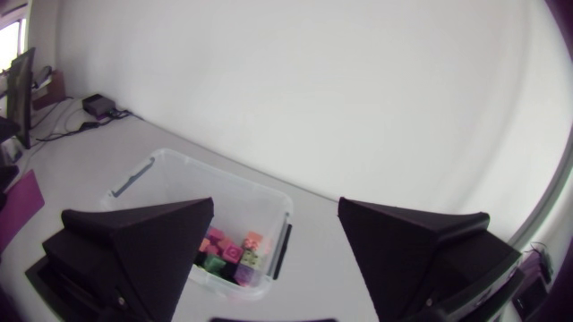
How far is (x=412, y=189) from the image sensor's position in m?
0.524

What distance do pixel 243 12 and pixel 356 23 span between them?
0.292 metres

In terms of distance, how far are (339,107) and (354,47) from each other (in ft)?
0.522

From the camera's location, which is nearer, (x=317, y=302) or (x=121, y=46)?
(x=317, y=302)

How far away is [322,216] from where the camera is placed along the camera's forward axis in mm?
550

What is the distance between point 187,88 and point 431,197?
2.906 feet

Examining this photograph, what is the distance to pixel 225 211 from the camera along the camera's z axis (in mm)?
387

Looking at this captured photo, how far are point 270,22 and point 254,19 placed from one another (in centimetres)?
4.7

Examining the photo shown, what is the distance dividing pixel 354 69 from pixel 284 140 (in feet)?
0.924

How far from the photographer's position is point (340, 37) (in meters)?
0.414

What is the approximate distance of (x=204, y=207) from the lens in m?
0.091

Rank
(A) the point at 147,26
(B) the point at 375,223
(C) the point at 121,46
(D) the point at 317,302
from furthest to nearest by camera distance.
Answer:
(C) the point at 121,46
(A) the point at 147,26
(D) the point at 317,302
(B) the point at 375,223

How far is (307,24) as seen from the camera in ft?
1.387

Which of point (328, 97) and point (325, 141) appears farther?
point (325, 141)

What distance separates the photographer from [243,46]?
1.631 ft

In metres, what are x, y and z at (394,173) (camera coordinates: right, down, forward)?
(0.339, 0.068, 0.525)

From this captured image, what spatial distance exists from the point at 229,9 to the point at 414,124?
587 millimetres

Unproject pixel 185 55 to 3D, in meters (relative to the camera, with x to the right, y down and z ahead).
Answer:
(-0.300, -0.308, 0.561)

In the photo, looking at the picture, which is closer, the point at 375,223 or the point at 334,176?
the point at 375,223

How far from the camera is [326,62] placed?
45.5 centimetres

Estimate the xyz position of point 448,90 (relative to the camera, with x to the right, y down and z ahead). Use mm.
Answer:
(436, -153, 367)

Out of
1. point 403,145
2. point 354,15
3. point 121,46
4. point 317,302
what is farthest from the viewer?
point 121,46

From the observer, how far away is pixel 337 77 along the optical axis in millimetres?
464
